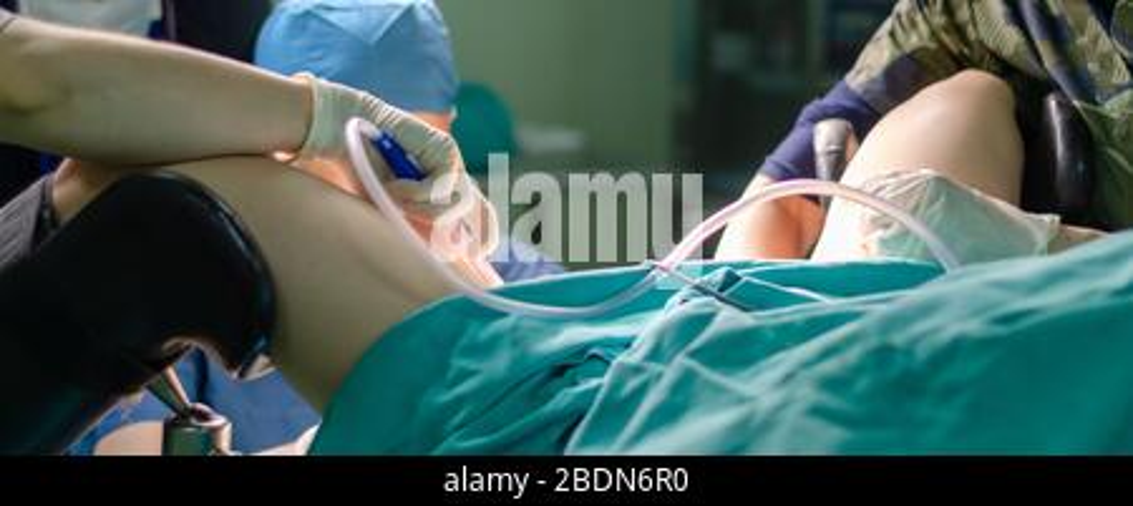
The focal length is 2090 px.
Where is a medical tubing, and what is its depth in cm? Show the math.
Location: (653, 275)
Edge pixels: (376, 205), (950, 250)
Size in pixels = √((950 − 376)² + (250 − 205)²) = 576 px
Actual size ≈ 49.2 cm
Depth = focal length × actual size / size in pixels = 2090 × 49.2 / 576 = 178.5 cm
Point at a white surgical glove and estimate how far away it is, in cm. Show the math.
Location: (431, 154)
Edge pixels: (298, 76), (497, 242)
Size in pixels = √((497 − 298)² + (242 − 76)²) = 259 px
Actual size ≈ 23.3 cm
Depth = focal length × actual size / size in pixels = 2090 × 23.3 / 259 = 188.0 cm
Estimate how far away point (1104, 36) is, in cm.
228.0
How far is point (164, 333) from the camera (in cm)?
174.0
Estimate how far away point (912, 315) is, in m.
1.600
